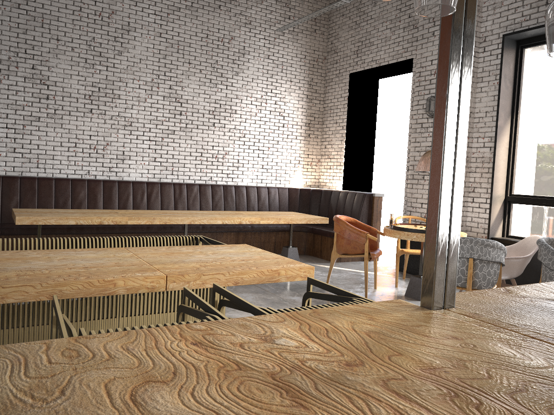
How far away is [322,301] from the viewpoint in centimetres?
525

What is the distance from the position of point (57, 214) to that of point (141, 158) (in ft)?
8.44

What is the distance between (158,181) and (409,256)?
4198 millimetres

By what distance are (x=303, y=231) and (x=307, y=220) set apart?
4.42 feet

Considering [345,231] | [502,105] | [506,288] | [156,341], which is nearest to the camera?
[156,341]

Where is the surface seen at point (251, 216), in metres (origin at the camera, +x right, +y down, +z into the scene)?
(-0.36, 0.27, 6.63)

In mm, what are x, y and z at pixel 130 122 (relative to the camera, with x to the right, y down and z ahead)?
(-2376, -1224, 7788)

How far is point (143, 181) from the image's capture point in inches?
298

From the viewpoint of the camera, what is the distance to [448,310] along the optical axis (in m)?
1.15

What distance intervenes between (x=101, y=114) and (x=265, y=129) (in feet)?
9.71

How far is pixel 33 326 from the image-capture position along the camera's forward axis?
3.40 metres

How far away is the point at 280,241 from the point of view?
8247 mm

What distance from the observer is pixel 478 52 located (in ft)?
21.7

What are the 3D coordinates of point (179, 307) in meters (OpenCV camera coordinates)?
(-0.50, 0.57, 2.49)

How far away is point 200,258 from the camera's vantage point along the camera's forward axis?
3.23m

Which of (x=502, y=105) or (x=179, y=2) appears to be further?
(x=179, y=2)

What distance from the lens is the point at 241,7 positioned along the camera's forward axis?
864cm

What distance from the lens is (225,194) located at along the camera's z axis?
26.9 feet

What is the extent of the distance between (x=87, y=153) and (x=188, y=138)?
168 cm

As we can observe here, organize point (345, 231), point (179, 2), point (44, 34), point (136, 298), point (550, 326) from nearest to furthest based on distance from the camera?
1. point (550, 326)
2. point (136, 298)
3. point (345, 231)
4. point (44, 34)
5. point (179, 2)

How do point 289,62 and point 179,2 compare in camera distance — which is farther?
point 289,62

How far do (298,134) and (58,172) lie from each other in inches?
174

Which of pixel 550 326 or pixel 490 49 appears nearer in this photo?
pixel 550 326
